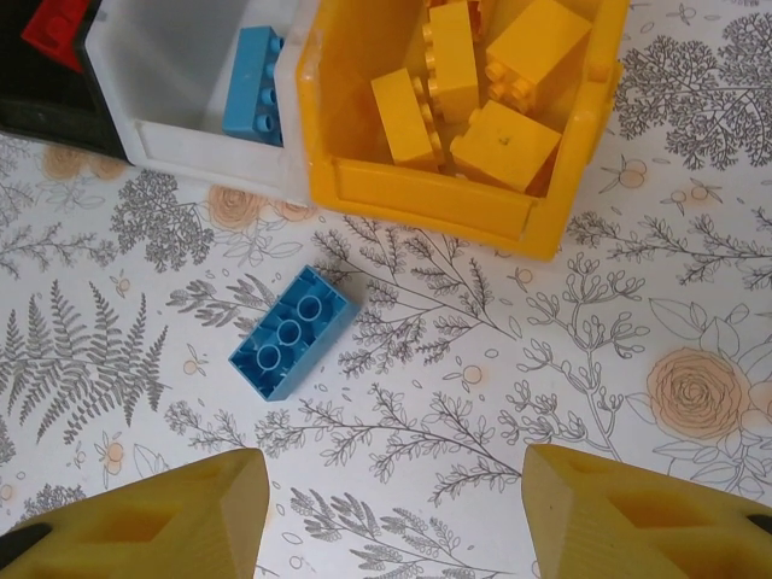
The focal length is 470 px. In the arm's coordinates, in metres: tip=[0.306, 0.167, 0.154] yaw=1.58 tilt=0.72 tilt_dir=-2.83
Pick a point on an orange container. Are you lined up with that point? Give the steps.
Orange container: pixel (421, 192)
Where the gripper would land if lowered vertically: (468, 430)
Gap right in the picture ≈ -0.010 m
Gap up in the picture ≈ 0.104 m
Picture right, in the arm's axes = (cos(yaw), sin(yaw)) = (cos(1.58), sin(1.58)) = (-0.009, 1.000)
Picture up, in the arm's axes = (-sin(yaw), cos(yaw)) = (-1.000, -0.009)
Move = gap right × picture right + gap up × picture up = -0.010 × (-0.009, 1.000) + 0.104 × (-1.000, -0.009) = (-0.104, -0.011) m
Target = tip + move = (0.306, 0.167) + (-0.104, -0.011) = (0.202, 0.156) m
Length of the move = √((-0.104)² + (-0.011)²) = 0.105 m
Lined up (within 0.02 m)? 0.105 ≥ 0.02, so no
